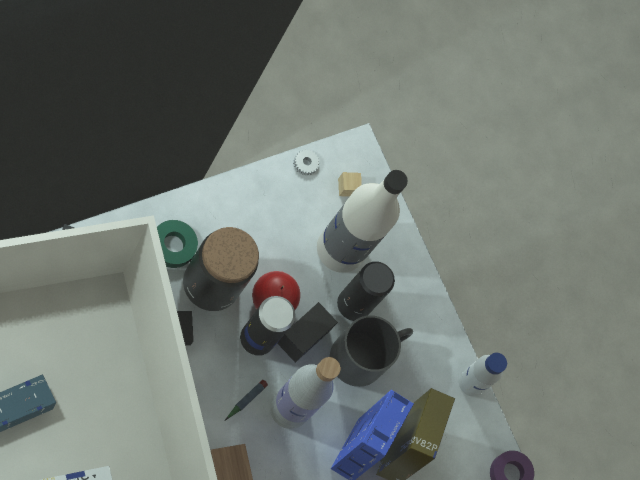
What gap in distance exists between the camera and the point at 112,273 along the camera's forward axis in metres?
2.882

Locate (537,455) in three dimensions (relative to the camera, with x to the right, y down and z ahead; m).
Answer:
(0.440, 0.436, 3.986)

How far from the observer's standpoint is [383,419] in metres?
2.734

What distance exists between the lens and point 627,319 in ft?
13.572

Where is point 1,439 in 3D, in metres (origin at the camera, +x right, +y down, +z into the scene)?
(-0.447, 0.280, 2.765)

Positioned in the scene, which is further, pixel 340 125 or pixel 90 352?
pixel 340 125

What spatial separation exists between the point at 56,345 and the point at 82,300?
0.079 metres

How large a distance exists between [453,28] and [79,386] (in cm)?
170.9

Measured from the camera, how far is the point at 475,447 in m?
2.942

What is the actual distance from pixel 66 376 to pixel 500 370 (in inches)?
24.69

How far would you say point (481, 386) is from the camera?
9.565 feet

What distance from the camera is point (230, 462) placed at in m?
2.797

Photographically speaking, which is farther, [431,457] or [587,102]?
[587,102]

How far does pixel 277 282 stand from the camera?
2.878 meters

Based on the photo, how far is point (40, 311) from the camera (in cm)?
283.9

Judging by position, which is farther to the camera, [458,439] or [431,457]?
[458,439]

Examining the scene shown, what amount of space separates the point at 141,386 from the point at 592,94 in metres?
1.764
